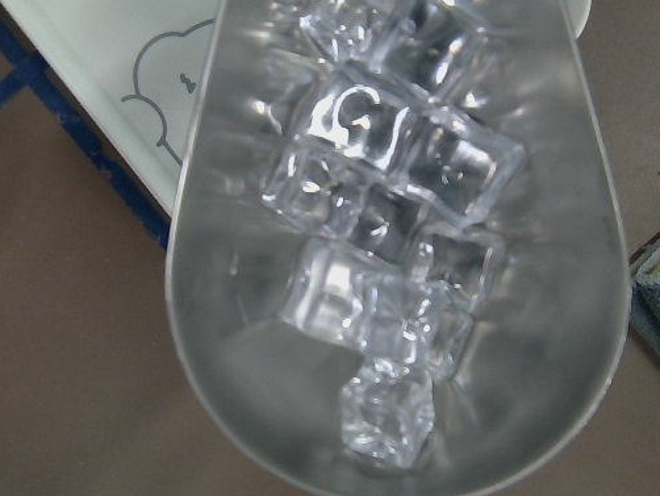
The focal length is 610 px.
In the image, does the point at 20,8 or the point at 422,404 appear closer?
the point at 422,404

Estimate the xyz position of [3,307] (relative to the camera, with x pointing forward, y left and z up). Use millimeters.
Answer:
(301, 160, -29)

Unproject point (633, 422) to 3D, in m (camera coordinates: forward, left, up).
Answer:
(0.301, -0.153, -0.088)

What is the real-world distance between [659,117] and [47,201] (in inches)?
11.81

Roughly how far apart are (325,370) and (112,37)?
225 mm

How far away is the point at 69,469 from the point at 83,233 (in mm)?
118

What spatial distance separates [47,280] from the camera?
30.0cm

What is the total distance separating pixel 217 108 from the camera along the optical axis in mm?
161

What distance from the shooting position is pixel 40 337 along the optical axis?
30.1cm

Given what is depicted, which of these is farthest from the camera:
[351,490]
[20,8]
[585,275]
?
[20,8]

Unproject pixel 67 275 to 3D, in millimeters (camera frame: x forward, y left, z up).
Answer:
(300, 128, -14)

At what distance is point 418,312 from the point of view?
15.0 cm

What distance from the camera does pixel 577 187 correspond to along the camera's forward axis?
17.7 cm

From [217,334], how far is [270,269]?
0.075 ft

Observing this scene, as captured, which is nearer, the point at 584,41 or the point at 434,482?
the point at 434,482

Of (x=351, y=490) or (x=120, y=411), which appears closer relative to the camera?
(x=351, y=490)

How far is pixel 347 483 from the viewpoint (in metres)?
0.11

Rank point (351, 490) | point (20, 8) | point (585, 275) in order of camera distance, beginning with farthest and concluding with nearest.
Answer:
1. point (20, 8)
2. point (585, 275)
3. point (351, 490)

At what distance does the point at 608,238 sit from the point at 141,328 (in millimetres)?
220

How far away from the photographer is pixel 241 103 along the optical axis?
0.16 metres

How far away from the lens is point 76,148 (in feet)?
0.97

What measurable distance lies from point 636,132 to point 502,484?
23.5 cm

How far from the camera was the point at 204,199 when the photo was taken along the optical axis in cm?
15.2
